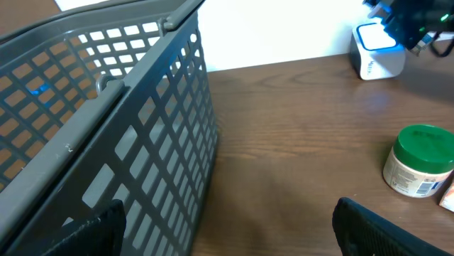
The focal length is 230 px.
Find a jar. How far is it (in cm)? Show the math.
Pixel: (420, 162)
Endpoints: (406, 195), (436, 126)
Span in the image = √((436 - 406)² + (195 - 126)²) = 75 px
True span ≈ 10.0 cm
Distance = focal length · true span / span in the image = 230 · 10.0 / 75 = 30.7 cm
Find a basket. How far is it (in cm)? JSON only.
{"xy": [108, 125], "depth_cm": 12.4}
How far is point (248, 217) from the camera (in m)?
0.35
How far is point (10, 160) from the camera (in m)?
0.31
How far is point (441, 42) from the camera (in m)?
0.56
